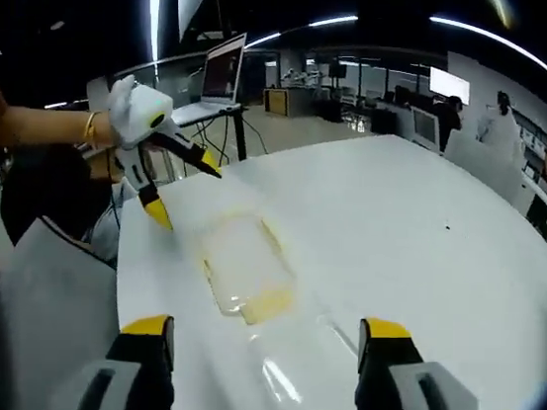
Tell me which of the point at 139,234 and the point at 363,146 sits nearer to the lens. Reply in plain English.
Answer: The point at 139,234, I think.
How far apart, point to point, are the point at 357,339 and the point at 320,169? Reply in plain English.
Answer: About 0.428 metres apart.
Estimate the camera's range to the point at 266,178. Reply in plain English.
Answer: 0.495 metres from the camera.
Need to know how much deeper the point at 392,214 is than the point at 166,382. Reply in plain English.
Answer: Just about 0.321 metres.
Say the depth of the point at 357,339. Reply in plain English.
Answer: 0.184 metres or so.
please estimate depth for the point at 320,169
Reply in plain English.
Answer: 0.536 metres, roughly.
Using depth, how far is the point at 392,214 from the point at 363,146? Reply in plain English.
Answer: ~0.433 metres
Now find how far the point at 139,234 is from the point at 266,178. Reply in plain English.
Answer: approx 0.309 metres
